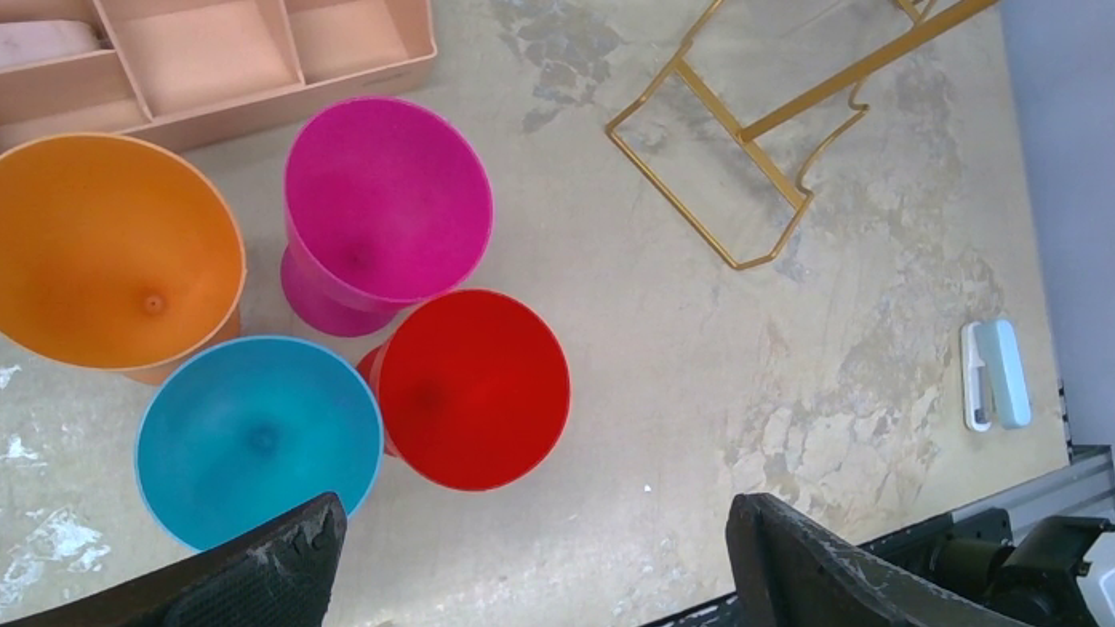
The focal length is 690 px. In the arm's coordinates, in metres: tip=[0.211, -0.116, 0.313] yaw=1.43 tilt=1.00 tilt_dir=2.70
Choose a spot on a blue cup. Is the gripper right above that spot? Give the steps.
Blue cup: at (263, 423)
Spot straight below the gripper: (358, 477)
Offset right in the image ≈ -0.056 m
Offset up in the image ≈ 0.028 m
Image right, in the arm's axes = (cos(yaw), sin(yaw)) = (cos(1.43), sin(1.43)) = (0.140, 0.990)
Image up, in the arm's axes = (-sin(yaw), cos(yaw)) = (-0.990, 0.140)
Move = offset right × image right + offset up × image up = -0.056 × (0.140, 0.990) + 0.028 × (-0.990, 0.140) = (-0.036, -0.052) m
Goal = tip + move = (0.211, -0.116) + (-0.036, -0.052) = (0.175, -0.168) m
Length of the move = √((-0.036)² + (-0.052)²) = 0.063 m
Lined up (within 0.02 m)? 0.063 ≥ 0.02, so no
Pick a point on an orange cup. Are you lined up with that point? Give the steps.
Orange cup: at (98, 251)
Spot straight below the gripper: (358, 477)
Offset right in the image ≈ -0.124 m
Offset up in the image ≈ 0.098 m
Image right, in the arm's axes = (cos(yaw), sin(yaw)) = (cos(1.43), sin(1.43)) = (0.140, 0.990)
Image up, in the arm's axes = (-sin(yaw), cos(yaw)) = (-0.990, 0.140)
Move = offset right × image right + offset up × image up = -0.124 × (0.140, 0.990) + 0.098 × (-0.990, 0.140) = (-0.114, -0.109) m
Goal = tip + move = (0.211, -0.116) + (-0.114, -0.109) = (0.097, -0.225) m
Length of the move = √((-0.114)² + (-0.109)²) = 0.158 m
Lined up (within 0.02 m)? 0.158 ≥ 0.02, so no
